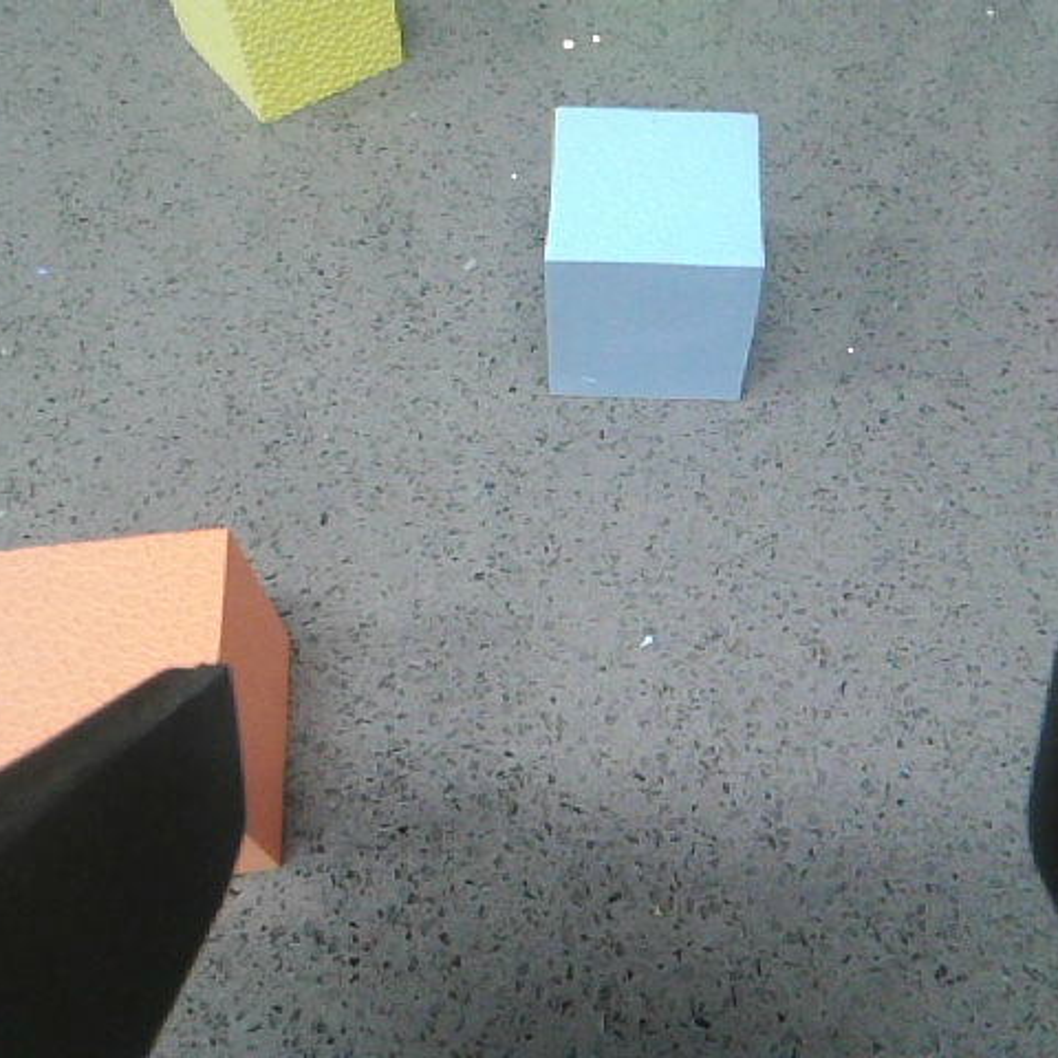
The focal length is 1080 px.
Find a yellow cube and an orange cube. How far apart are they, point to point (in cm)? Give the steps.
Yellow cube: at (285, 54), depth ≈ 37.8 cm
Orange cube: at (45, 633), depth ≈ 22.2 cm
Gap in the image plane ≈ 17.9 cm
Depth gap = 37.8 - 22.2 = 15.6 cm
Straight-line distance = √(gap in the image plane² + depth gap²) = √(17.9² + 15.6²) = 23.7 cm
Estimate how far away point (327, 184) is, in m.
0.379
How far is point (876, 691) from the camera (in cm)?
28.8
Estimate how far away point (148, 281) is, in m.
0.352
